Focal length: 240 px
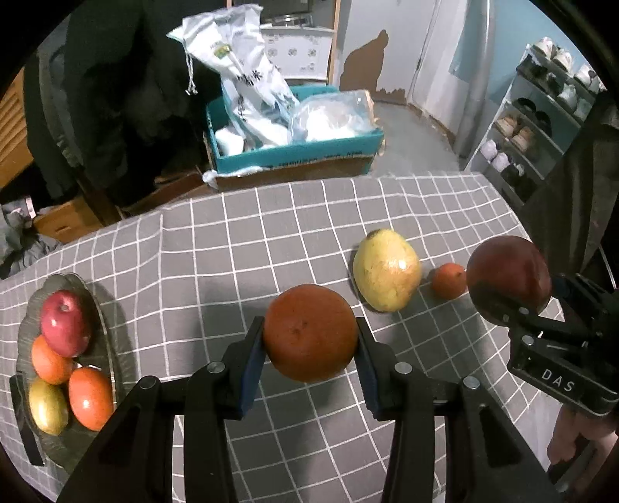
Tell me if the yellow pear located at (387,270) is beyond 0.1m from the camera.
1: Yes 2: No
1

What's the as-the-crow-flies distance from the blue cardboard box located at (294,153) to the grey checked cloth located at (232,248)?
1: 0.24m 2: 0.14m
1

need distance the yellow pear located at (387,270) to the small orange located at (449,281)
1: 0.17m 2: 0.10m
2

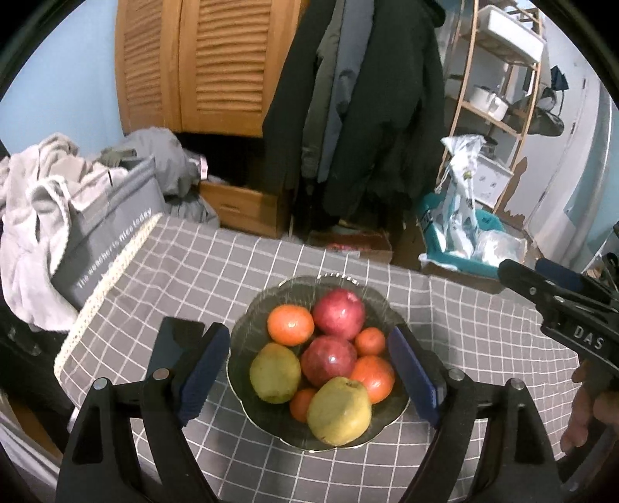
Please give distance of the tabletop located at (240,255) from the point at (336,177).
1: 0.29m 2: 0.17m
1

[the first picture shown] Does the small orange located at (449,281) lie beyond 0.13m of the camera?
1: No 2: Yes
2

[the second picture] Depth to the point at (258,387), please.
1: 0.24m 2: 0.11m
1

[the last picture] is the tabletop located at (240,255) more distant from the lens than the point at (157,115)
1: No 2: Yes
1

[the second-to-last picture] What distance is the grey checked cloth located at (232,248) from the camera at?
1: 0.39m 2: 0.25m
2

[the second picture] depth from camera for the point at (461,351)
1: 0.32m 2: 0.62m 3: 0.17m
1

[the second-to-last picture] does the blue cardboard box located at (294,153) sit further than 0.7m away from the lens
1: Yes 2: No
2

